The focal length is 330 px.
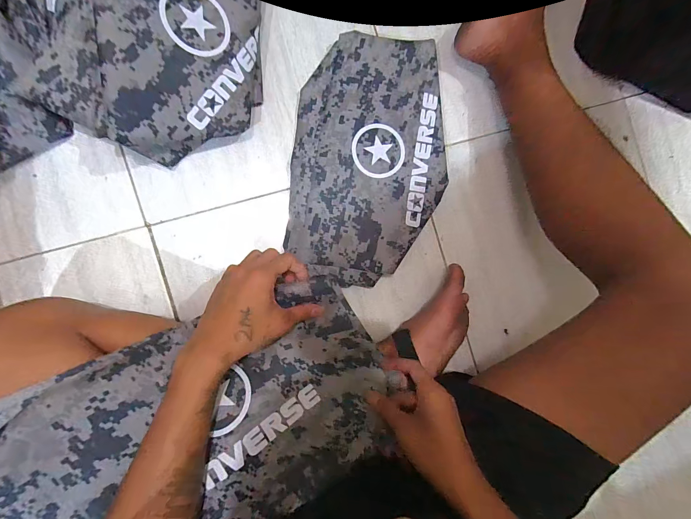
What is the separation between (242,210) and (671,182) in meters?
0.78

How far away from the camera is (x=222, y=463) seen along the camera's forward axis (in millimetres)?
342

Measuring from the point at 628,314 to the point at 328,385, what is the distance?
14.48 inches

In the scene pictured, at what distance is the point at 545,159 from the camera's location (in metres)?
0.47

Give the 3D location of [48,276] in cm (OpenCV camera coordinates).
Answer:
(-39.5, 2.3, 43.6)

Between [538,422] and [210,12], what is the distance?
0.65 meters

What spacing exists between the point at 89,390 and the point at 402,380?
13.20 inches

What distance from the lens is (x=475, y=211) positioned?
0.53 metres

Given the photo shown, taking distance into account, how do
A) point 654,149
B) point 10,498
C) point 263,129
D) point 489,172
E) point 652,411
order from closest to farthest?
point 10,498 < point 652,411 < point 263,129 < point 489,172 < point 654,149

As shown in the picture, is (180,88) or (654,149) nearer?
(180,88)

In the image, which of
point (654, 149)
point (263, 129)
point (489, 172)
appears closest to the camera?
point (263, 129)

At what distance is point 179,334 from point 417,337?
0.30 m

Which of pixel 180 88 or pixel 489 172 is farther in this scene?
pixel 489 172

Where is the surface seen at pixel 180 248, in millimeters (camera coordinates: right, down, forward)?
(-232, -16, 460)

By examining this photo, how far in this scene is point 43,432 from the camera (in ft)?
0.96

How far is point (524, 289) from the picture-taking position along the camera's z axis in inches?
20.75

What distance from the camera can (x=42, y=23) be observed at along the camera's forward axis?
1.421 ft

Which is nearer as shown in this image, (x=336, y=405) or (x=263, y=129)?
(x=336, y=405)

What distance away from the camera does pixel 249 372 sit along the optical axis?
14.89 inches

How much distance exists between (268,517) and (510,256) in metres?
0.48

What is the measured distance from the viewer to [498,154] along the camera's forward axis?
21.08 inches

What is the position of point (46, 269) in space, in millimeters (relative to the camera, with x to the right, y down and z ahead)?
(-397, 13, 435)

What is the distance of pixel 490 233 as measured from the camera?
1.736 ft
